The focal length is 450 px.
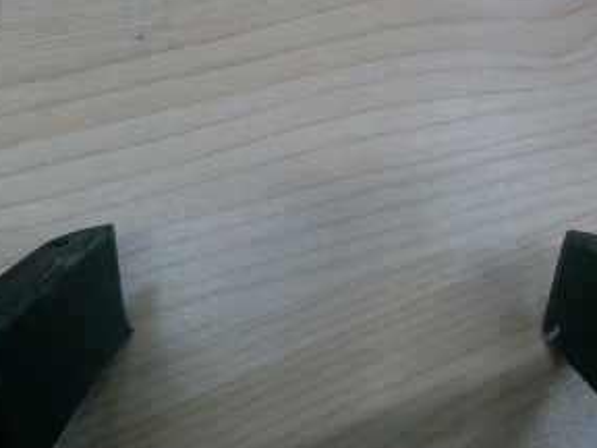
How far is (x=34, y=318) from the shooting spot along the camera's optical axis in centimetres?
6.1

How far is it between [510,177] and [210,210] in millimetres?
76

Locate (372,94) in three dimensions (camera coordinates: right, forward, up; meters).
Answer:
(0.020, 0.125, 0.036)

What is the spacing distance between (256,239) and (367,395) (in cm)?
4.2

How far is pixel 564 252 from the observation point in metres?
0.083

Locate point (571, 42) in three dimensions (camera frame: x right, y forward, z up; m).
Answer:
(0.081, 0.136, 0.054)

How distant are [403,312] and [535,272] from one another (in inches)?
1.29

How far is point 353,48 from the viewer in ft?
0.434

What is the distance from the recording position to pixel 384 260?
104 mm

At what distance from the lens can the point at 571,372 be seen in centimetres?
9.4

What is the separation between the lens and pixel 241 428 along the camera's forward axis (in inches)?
3.44

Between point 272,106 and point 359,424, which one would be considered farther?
point 272,106

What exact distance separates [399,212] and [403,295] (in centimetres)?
2.1

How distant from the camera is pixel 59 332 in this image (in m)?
0.066

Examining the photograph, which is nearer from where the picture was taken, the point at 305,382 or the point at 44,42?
the point at 305,382

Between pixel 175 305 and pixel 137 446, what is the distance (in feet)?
0.093

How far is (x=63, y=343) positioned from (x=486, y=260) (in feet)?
0.288

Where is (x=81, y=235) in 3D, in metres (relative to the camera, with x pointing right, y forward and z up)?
(-0.039, 0.080, -0.002)

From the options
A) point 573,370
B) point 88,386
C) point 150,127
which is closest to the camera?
point 88,386

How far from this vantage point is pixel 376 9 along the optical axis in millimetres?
140

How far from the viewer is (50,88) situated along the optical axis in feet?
0.406

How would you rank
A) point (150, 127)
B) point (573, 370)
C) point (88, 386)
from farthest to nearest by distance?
point (150, 127) → point (573, 370) → point (88, 386)

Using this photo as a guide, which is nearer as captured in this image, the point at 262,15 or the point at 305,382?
the point at 305,382
